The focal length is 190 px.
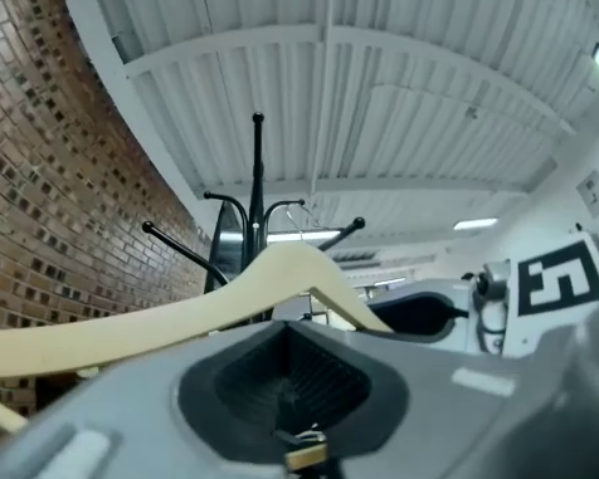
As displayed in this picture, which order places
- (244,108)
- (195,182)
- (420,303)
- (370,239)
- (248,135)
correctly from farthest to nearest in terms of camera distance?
(370,239)
(195,182)
(248,135)
(244,108)
(420,303)

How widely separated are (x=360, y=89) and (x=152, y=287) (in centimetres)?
218.6

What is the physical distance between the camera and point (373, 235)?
3562 millimetres

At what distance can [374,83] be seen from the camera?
46.41 inches

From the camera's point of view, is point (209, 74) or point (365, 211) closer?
point (209, 74)

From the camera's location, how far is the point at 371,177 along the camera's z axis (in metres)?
2.136

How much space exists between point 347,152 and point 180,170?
69.26 inches

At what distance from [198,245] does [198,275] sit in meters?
0.335

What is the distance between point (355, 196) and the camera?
8.043ft

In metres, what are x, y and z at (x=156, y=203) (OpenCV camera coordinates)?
(-1.089, -0.275, 1.200)

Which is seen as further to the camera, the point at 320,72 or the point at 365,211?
the point at 365,211

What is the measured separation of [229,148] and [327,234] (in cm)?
154.9

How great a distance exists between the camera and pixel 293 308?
198.6 centimetres

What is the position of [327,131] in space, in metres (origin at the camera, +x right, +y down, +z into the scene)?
(0.272, -0.972, 1.569)

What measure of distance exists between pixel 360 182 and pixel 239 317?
225.5 cm

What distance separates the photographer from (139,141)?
0.936m

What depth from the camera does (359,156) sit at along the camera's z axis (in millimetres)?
1852

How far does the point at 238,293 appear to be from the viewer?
107mm

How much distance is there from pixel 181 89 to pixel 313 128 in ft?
3.723

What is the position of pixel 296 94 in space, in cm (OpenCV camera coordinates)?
(0.0, -111.0, 123.7)

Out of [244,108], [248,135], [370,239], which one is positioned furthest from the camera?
[370,239]

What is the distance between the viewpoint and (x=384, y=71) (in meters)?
1.082

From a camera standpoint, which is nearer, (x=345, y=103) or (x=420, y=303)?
(x=420, y=303)
